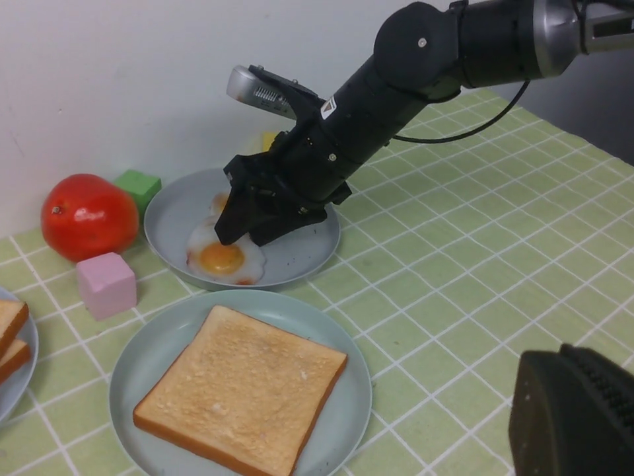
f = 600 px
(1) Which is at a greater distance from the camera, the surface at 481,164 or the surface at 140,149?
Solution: the surface at 481,164
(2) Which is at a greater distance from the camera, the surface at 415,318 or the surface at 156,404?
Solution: the surface at 415,318
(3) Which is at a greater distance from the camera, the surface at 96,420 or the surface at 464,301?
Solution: the surface at 464,301
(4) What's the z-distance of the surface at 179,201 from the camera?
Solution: It's roughly 64.9cm from the lens.
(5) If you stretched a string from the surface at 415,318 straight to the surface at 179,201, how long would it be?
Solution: Just about 28.0cm.
